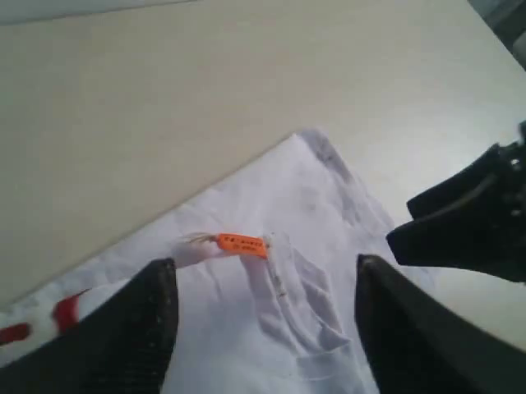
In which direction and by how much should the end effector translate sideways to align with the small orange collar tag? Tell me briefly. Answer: Looks like 1 inch to the left.
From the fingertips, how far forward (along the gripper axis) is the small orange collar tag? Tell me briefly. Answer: 8 inches.
